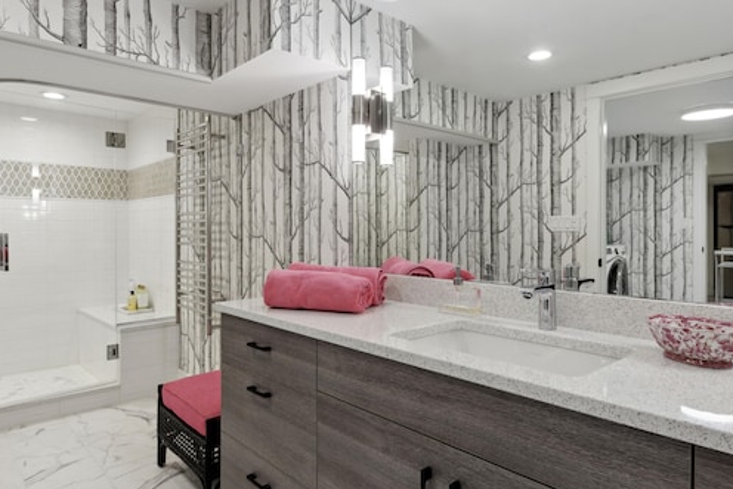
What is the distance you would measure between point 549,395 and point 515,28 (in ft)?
4.14

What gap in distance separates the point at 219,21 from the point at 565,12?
1.55 metres

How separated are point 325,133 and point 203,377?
1381 millimetres

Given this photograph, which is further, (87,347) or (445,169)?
(87,347)

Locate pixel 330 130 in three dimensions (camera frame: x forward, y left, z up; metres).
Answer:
(2.20, 0.17, 0.55)

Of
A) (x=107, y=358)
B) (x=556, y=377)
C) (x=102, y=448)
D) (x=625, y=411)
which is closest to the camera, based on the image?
(x=625, y=411)

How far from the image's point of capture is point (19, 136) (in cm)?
340

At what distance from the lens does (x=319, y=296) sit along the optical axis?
1.65 metres

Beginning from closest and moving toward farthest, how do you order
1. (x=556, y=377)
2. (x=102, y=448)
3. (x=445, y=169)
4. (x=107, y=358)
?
(x=556, y=377), (x=445, y=169), (x=102, y=448), (x=107, y=358)

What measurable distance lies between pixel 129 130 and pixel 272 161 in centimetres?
211

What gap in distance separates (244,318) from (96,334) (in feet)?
8.14

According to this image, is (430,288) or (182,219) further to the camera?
(182,219)

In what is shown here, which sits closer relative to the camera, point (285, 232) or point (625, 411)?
point (625, 411)

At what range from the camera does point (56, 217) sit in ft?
11.8

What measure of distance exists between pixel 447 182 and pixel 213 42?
53.5 inches

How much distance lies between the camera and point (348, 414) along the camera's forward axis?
1.29 m

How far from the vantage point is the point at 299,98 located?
2.39m

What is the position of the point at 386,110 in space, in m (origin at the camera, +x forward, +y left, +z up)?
(1.99, -0.08, 0.58)

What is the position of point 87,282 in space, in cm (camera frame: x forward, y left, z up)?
(375, 229, -31)

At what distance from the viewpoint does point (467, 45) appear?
1753 mm

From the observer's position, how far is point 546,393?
2.82ft

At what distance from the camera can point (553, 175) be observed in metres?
1.48

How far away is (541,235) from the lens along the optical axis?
1.52 metres
